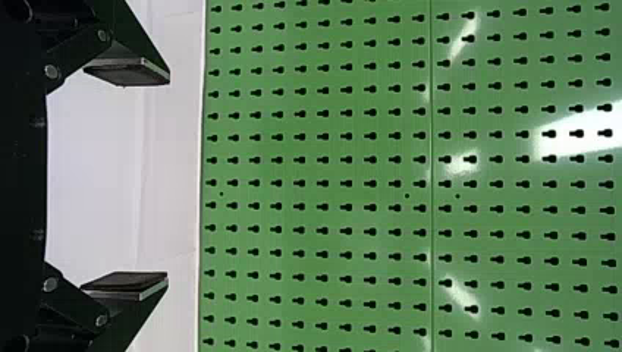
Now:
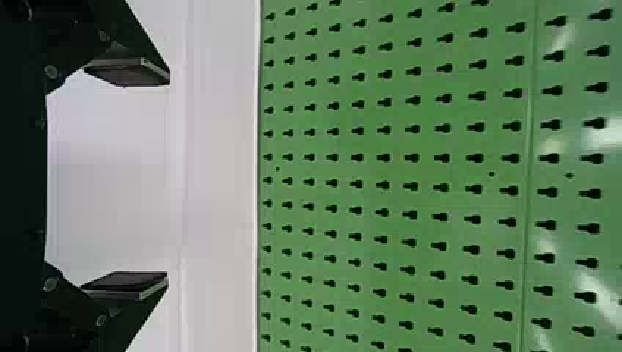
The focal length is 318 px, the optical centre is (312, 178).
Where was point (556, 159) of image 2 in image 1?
[449, 184]
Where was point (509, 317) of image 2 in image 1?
[424, 307]
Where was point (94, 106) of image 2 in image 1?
[63, 130]
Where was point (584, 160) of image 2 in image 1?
[466, 185]
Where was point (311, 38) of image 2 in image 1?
[256, 76]
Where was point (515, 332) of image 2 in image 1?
[428, 318]
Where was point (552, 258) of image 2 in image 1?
[450, 258]
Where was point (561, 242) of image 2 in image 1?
[455, 245]
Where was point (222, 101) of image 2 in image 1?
[172, 128]
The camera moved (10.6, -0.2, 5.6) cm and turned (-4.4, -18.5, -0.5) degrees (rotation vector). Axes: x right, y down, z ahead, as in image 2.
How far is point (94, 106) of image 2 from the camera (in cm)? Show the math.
In image 1: (63, 130)
Lens distortion: small
Corrected for the turn = (63, 130) rotated by (4.4, 18.5, 0.5) degrees = (197, 113)
Disparity in x = 197 - 94 = 103 px
Pixels from centre = 197 - 312 = -115 px
Depth = (focal length × move right - pixels from centre × move ahead) / disparity = (318 × 10.6 - (-115) × 5.6) / 103 = (3370.8 - (-644)) / 103 = 4014.8 / 103 = 39.0 cm
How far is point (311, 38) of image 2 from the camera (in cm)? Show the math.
In image 1: (256, 76)
Lens distortion: small
Corrected for the turn = (256, 76) rotated by (4.4, 18.5, 0.5) degrees = (361, 49)
Disparity in x = 361 - 311 = 50 px
Pixels from centre = 361 - 312 = 49 px
Depth = (focal length × move right - pixels from centre × move ahead) / disparity = (318 × 10.6 - 49 × 5.6) / 50 = (3370.8 - 274.4) / 50 = 3096.4 / 50 = 61.9 cm
